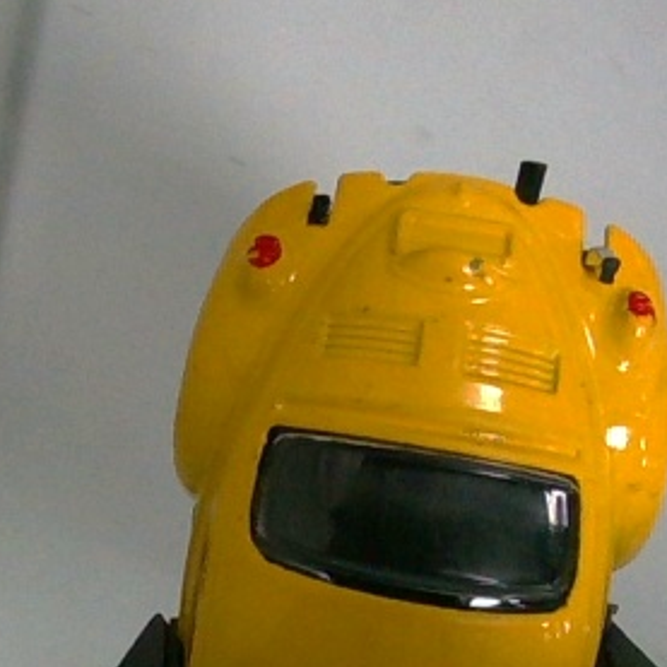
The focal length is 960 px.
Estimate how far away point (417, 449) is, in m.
0.077
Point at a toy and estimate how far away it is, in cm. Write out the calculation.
Position in the image: (427, 425)
Opposite edges: (186, 571), (610, 571)
Size in pixels = 610 - 186 = 424 px
Physical size ≈ 3.6 cm
Depth = focal length × physical size / size in pixels = 960 × 3.6 / 424 = 8.2 cm
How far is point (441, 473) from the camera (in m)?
0.077
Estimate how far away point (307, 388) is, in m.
0.080
